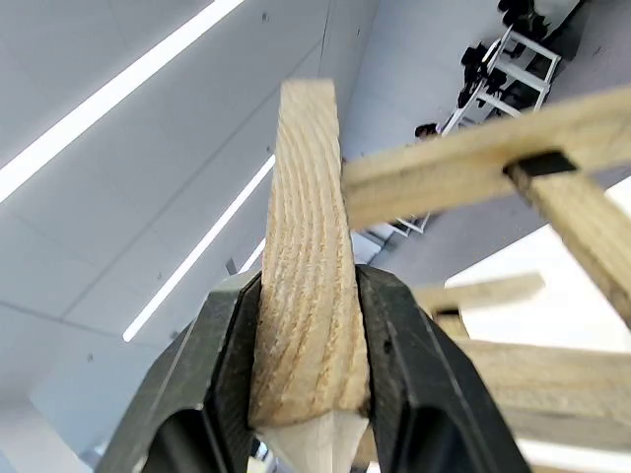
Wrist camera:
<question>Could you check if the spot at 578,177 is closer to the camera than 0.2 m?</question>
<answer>Yes</answer>
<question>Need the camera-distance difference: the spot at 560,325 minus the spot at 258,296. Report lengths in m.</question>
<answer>0.29 m</answer>
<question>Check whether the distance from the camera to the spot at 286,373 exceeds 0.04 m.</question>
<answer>Yes</answer>
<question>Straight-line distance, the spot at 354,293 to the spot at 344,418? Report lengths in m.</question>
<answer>0.03 m</answer>
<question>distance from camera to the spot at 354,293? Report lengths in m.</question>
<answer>0.08 m</answer>
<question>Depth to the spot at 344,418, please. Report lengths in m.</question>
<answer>0.07 m</answer>
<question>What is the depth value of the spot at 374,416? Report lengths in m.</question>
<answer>0.07 m</answer>
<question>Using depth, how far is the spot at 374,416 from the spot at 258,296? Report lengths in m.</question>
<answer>0.04 m</answer>
